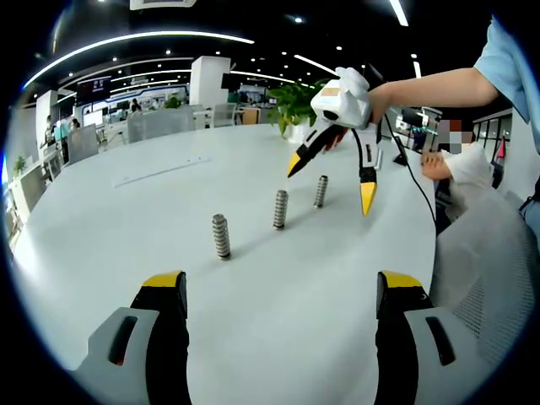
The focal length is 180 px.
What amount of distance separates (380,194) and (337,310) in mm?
333

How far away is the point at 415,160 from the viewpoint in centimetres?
87.6

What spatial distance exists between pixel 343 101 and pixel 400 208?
281 millimetres

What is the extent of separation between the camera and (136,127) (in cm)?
74.1

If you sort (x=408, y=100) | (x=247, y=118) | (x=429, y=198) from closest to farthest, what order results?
(x=408, y=100), (x=429, y=198), (x=247, y=118)

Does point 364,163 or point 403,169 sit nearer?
point 364,163

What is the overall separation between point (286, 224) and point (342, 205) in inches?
5.05

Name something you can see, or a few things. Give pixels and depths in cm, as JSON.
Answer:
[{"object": "potted plant", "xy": [295, 101], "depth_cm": 61.3}, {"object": "spring", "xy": [220, 237], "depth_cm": 17.8}]

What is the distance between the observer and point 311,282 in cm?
17.7

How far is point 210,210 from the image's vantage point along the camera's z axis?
27.9 cm

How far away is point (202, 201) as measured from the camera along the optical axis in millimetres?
301

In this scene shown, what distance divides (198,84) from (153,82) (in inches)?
87.09

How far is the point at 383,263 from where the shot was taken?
199mm

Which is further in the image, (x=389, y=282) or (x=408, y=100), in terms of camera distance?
(x=408, y=100)

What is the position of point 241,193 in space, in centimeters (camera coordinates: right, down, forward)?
(-6.7, -0.7, 33.5)

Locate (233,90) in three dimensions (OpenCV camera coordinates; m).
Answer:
(-1.007, -2.441, 3.491)

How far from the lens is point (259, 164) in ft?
1.57

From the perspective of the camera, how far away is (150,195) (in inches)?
11.82
